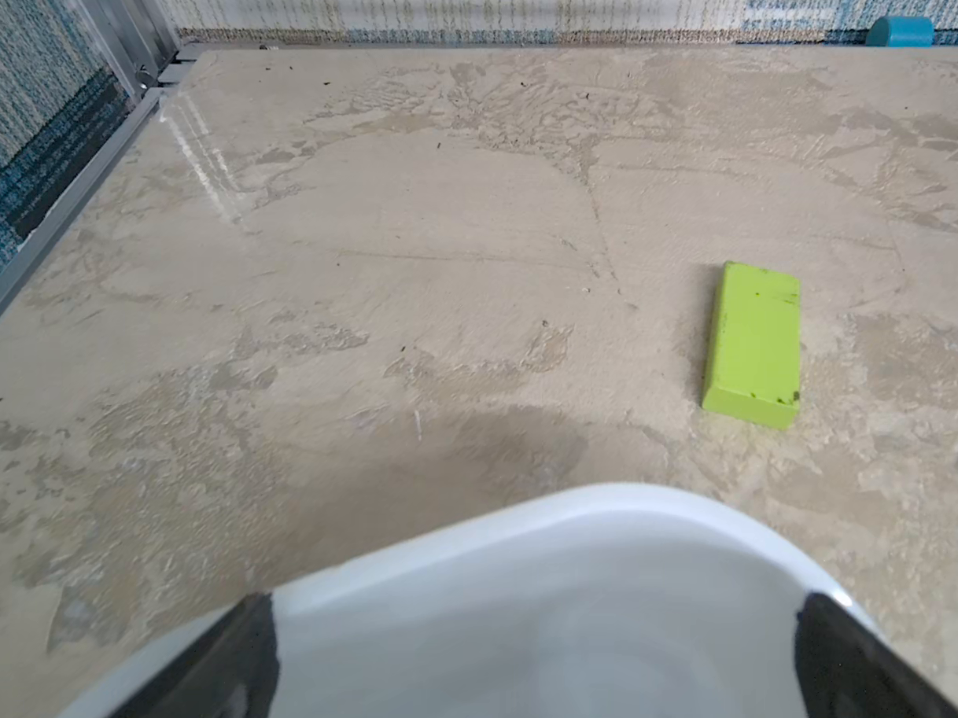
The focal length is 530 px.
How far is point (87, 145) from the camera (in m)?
0.34
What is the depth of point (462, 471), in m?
0.17
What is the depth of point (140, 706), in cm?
6.8
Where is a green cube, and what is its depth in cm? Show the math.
Position in the image: (755, 328)
Opposite edges: (711, 338), (798, 352)
Span in the image = sqrt((798 - 711)**2 + (352 - 338)**2) = 88 px
Real span ~ 3.0 cm
Distance from the camera = focal length * real span / span in the image = 530 * 3.0 / 88 = 18.1 cm
